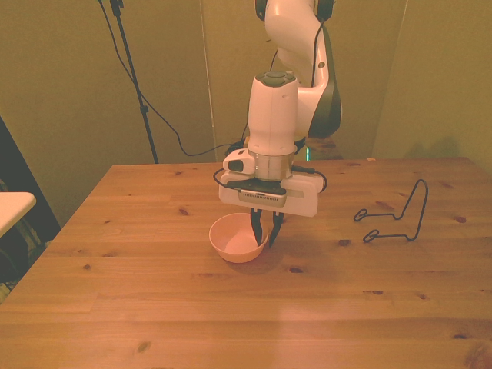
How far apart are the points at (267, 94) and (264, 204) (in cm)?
21.4
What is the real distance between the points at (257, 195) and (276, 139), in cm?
12.8
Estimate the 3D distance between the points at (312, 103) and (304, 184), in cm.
15.3
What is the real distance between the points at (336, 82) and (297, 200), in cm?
24.4
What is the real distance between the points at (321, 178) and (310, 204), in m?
0.052
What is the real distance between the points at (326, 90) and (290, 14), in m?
0.192
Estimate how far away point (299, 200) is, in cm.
57.6
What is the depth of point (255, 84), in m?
0.510
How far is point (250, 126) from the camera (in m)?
0.535
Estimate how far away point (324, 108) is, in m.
0.564
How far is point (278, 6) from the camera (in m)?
0.647
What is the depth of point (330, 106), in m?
0.561
